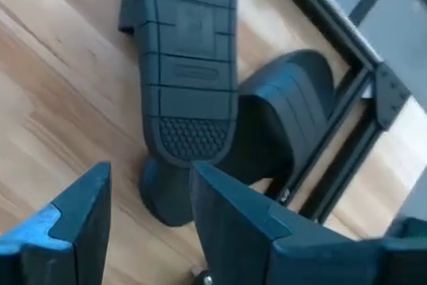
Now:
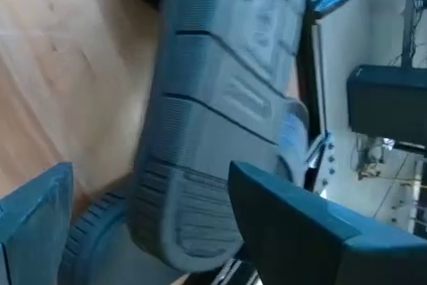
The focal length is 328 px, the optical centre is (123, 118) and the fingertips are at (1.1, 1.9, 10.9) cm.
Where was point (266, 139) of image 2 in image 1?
[221, 90]
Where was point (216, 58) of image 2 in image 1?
[158, 62]
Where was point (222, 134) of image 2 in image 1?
[178, 95]
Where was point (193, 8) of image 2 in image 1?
[144, 42]
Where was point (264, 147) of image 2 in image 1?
[219, 95]
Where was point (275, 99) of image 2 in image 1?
[221, 65]
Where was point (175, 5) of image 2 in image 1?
[137, 44]
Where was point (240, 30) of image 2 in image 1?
[173, 42]
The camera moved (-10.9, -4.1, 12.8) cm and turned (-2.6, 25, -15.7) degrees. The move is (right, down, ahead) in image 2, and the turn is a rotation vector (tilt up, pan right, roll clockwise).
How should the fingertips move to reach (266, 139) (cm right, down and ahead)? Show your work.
Match in image 1: (221, 90)
Lens distortion: small
Corrected for the turn = (221, 90) rotated by (2.6, -25, 15.7) degrees = (82, 84)
Disparity in x = 82 - 266 = -184 px
Pixels from centre = 82 - 123 = -41 px
Depth = (focal length × move right - pixels from centre × move ahead) / disparity = (328 × (-10.9) - (-41) × 12.8) / (-184) = (-3575.2 - (-524.8)) / (-184) = -3050.4 / (-184) = 16.6 cm
Right of the camera = (x - centre x) × depth / focal length = (266 - 123) × 16.6 / 328 = 7.2 cm
Down from the camera = (y - centre y) × depth / focal length = (139 - 118) × 16.6 / 328 = 1.1 cm
From the fingertips = (right, down, depth) - fingertips = (7.2, 1.1, 16.6) - (1.1, 1.9, 10.9) = (6.1, -0.8, 5.7) cm
Between the fingers? no
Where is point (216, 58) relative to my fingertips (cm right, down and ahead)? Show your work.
Match in image 1: (158, 62)
Lens distortion: small
Corrected for the turn = (158, 62) rotated by (2.6, -25, 15.7) degrees = (30, 36)
Disparity in x = 30 - 216 = -186 px
Pixels from centre = 30 - 123 = -93 px
Depth = (focal length × move right - pixels from centre × move ahead) / disparity = (328 × (-10.9) - (-93) × 12.8) / (-186) = (-3575.2 - (-1190.4)) / (-186) = -2384.8 / (-186) = 12.8 cm
Right of the camera = (x - centre x) × depth / focal length = (216 - 123) × 12.8 / 328 = 3.6 cm
Down from the camera = (y - centre y) × depth / focal length = (58 - 118) × 12.8 / 328 = -2.3 cm
From the fingertips = (right, down, depth) - fingertips = (3.6, -2.3, 12.8) - (1.1, 1.9, 10.9) = (2.5, -4.2, 1.9) cm
Between the fingers? no
